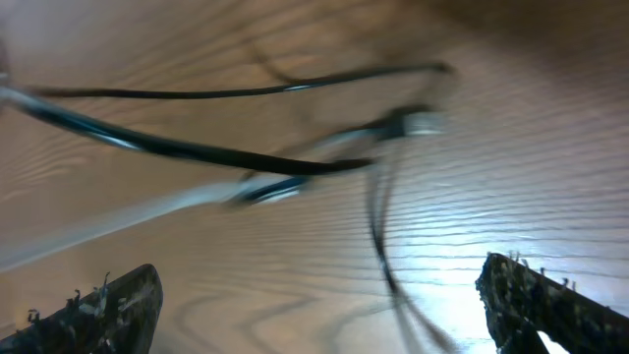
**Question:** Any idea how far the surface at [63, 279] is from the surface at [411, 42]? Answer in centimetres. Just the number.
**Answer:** 64.1

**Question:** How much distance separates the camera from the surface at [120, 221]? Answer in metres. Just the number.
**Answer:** 0.396

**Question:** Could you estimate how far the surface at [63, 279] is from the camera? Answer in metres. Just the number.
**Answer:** 0.532

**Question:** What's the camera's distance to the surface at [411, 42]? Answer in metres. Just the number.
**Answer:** 0.186

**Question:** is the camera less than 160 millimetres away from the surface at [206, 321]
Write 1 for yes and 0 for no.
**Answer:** 0

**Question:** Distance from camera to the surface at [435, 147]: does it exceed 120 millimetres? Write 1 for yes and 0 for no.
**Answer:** 1

